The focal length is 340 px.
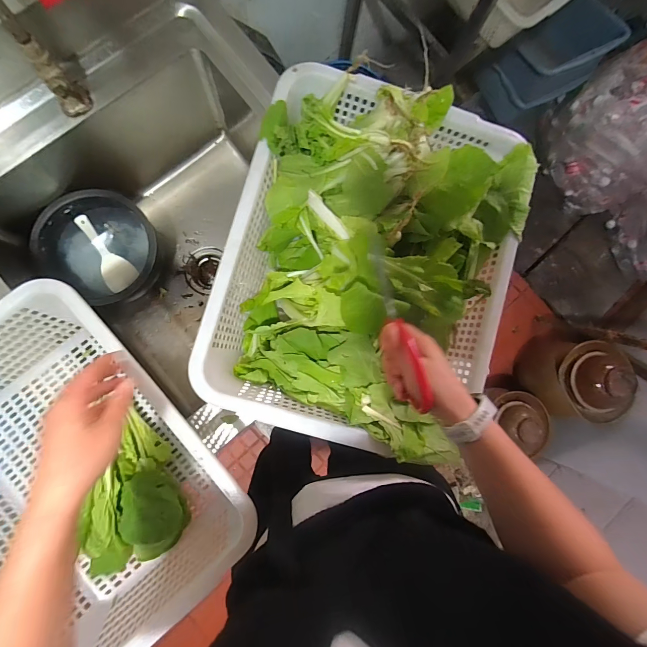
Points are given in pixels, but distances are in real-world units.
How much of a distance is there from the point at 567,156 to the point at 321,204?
140.1 centimetres

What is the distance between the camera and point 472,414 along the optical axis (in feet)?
1.04

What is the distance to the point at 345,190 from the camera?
0.49 m

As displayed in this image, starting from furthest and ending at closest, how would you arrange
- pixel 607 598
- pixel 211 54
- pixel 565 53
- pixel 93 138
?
pixel 565 53
pixel 93 138
pixel 211 54
pixel 607 598

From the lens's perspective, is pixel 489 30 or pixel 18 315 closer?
pixel 18 315

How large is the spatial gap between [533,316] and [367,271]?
137.9cm

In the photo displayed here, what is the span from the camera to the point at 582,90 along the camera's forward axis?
4.078 ft

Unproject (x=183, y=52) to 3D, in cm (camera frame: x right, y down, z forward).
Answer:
(-25.1, -48.4, 60.5)

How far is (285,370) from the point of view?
48.2 centimetres

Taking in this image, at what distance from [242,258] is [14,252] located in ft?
1.62

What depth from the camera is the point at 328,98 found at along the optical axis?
47.6 cm

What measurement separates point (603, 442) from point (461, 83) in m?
1.47

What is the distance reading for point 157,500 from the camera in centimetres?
49.0

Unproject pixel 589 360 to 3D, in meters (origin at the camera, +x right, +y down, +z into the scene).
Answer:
(0.882, 0.121, 1.123)

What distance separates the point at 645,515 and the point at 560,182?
125.2 cm

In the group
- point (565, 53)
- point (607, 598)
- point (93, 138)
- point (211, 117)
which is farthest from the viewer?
point (565, 53)

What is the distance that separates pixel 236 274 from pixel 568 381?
124.8 cm

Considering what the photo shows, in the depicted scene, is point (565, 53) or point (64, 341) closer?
point (64, 341)

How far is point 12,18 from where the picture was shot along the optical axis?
443 millimetres

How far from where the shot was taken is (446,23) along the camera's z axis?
125.3 centimetres

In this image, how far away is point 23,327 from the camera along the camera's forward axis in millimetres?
468

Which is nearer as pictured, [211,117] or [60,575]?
[60,575]

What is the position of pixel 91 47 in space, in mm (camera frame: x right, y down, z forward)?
(-397, -472, 578)
